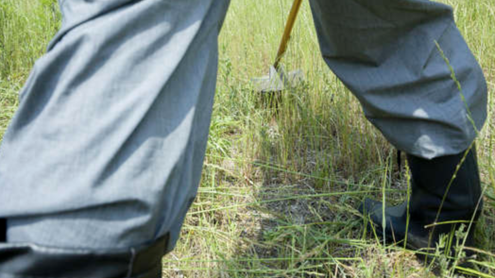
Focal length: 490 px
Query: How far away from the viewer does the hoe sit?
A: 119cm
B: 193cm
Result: B
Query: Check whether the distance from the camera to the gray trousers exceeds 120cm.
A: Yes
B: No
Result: B
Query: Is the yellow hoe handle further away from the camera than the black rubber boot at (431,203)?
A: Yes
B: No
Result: A
